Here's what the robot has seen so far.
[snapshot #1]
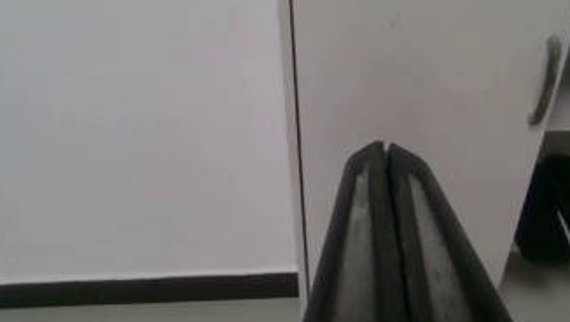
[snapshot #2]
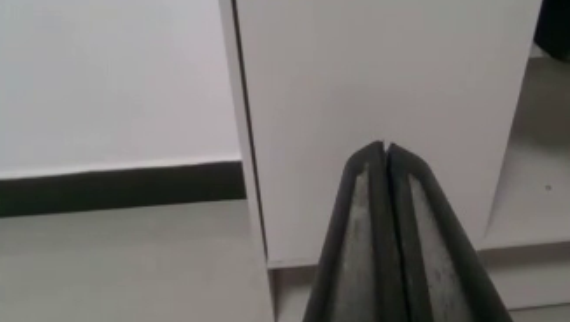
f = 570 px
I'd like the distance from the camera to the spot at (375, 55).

0.481 m.

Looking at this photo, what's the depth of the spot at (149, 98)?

0.828 m.

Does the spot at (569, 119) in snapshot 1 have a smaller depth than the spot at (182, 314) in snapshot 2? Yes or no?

Yes.

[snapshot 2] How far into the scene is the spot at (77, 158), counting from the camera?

0.881 m.

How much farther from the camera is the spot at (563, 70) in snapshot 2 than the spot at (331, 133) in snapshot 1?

0.329 m.

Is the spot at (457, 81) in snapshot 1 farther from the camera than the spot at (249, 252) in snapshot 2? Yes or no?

No.

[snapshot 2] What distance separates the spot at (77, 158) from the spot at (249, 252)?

0.289 m.

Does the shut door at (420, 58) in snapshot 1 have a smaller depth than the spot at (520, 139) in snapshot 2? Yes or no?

Yes.

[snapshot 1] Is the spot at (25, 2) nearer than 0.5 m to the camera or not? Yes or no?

No.

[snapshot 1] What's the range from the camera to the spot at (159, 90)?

0.871 m.

